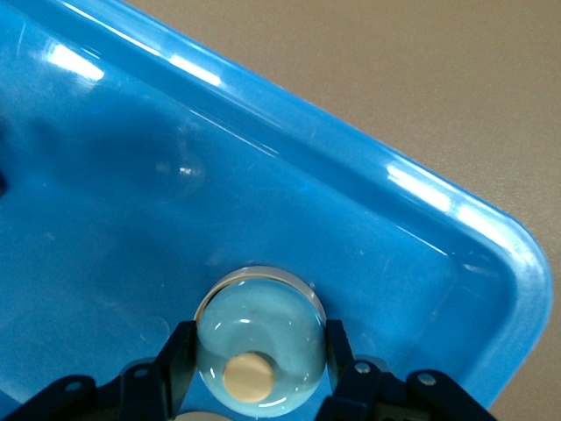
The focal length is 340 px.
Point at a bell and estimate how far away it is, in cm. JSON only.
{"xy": [259, 346], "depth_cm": 12.8}
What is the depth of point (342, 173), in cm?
13.9
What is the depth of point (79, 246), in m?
0.174
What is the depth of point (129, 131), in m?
0.164
